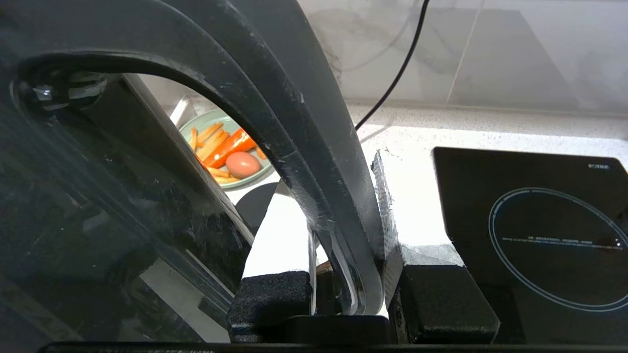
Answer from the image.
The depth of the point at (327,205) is 7.8 centimeters.
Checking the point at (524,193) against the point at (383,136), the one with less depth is the point at (524,193).
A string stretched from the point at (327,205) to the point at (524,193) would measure 54.1 centimeters.
